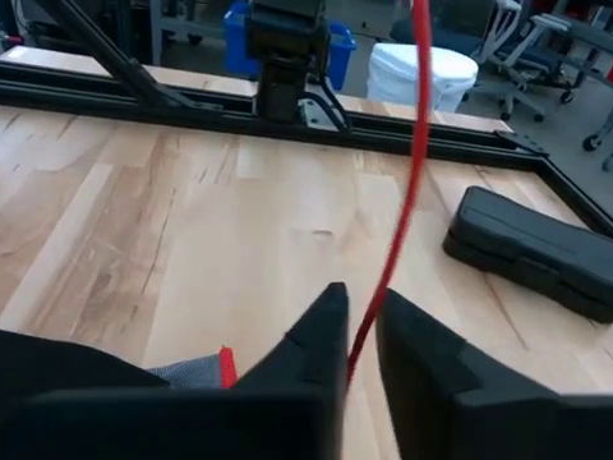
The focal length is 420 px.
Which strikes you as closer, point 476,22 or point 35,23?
point 35,23

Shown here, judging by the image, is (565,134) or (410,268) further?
(565,134)

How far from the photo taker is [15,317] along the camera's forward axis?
0.255 meters

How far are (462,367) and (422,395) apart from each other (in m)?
0.010

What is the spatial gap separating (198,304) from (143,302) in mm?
36

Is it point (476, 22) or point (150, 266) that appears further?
point (476, 22)

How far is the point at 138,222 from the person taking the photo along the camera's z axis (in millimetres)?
341

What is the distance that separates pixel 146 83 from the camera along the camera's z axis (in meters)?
0.454

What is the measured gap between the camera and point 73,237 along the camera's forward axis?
0.316 metres

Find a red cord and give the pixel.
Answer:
(415, 162)

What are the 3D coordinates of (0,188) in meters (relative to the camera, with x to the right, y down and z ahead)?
(-0.250, -0.034, 0.346)

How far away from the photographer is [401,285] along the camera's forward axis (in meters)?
0.333

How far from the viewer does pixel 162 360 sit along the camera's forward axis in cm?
24.8

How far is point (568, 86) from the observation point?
3466 mm

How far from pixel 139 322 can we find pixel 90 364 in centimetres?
4.7

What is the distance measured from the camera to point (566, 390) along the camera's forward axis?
0.277 m

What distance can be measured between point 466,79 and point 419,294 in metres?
1.467

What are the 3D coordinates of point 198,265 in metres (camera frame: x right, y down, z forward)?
(-0.081, 0.026, 0.314)
